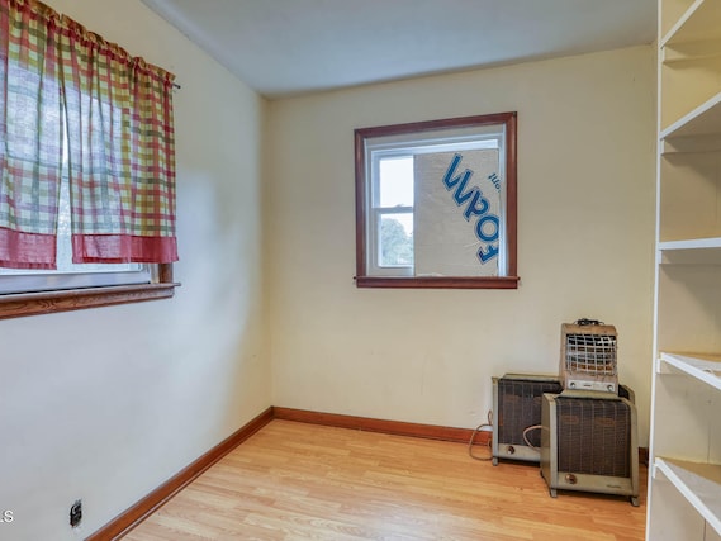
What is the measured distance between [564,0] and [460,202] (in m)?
1.08

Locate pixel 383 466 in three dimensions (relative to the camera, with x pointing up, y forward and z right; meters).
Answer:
(-1.13, 2.11, 0.13)

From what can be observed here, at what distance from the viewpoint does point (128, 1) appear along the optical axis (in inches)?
63.0

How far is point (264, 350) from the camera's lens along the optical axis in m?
2.70

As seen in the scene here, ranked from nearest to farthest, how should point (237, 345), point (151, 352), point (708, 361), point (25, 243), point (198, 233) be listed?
point (708, 361), point (25, 243), point (151, 352), point (198, 233), point (237, 345)

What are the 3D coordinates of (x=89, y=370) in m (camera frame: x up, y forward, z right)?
(-0.40, 1.42, -1.08)

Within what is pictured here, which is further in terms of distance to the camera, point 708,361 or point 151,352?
point 151,352

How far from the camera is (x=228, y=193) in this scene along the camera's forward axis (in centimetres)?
230

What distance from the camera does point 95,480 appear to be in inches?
57.3

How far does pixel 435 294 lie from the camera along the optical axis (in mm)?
2430

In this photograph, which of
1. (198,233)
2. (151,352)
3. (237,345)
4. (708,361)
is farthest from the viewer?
(237,345)

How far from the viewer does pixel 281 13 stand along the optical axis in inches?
68.3

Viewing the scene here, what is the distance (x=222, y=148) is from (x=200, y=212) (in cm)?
47

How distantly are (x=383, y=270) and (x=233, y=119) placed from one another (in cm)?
140

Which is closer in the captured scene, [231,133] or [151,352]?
[151,352]

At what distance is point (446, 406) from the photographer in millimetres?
2438

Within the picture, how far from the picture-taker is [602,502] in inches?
72.1

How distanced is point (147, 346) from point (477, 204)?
6.62 feet

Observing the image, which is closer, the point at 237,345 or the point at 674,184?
the point at 674,184

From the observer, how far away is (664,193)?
106 centimetres

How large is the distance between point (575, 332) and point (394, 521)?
1.31 meters

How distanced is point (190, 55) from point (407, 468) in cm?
260

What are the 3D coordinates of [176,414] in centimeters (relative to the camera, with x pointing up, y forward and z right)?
(-75, 188, -96)
